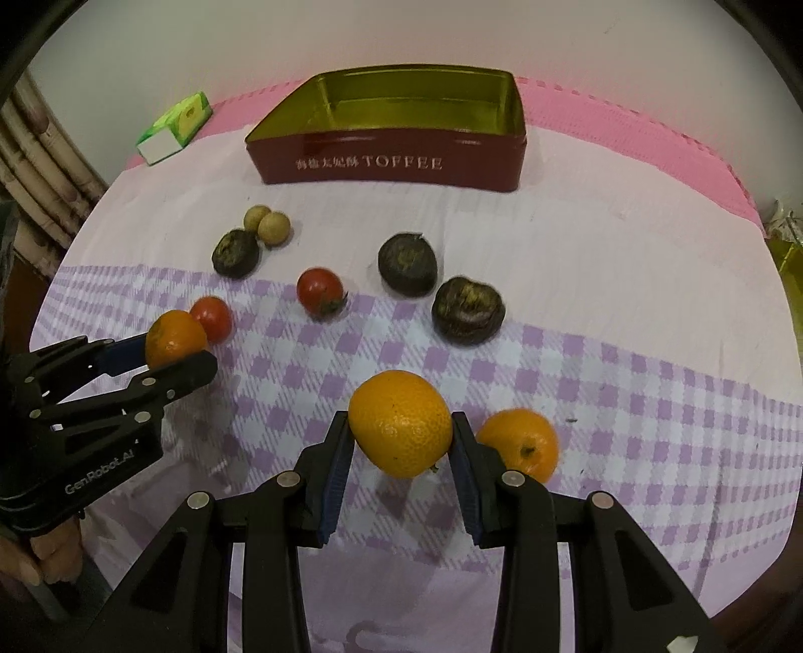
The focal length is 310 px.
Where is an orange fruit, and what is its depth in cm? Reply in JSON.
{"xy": [400, 420], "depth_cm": 9.5}
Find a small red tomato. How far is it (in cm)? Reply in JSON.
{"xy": [210, 311], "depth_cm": 17.0}
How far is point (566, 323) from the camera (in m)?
0.17
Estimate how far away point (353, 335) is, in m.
0.18
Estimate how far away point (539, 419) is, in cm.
12.4
